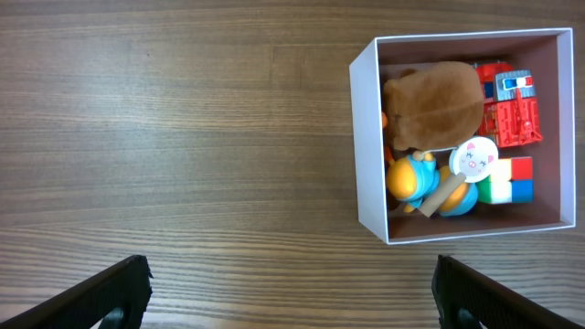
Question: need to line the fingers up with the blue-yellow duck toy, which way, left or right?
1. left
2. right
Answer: 2

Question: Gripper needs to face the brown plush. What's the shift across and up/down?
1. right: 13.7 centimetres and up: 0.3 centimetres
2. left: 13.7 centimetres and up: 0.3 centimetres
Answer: 1

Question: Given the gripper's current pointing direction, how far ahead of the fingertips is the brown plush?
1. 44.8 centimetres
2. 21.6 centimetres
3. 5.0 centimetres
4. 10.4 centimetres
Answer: 2

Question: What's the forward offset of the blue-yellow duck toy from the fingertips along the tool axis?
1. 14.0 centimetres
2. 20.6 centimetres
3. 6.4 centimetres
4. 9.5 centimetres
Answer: 2

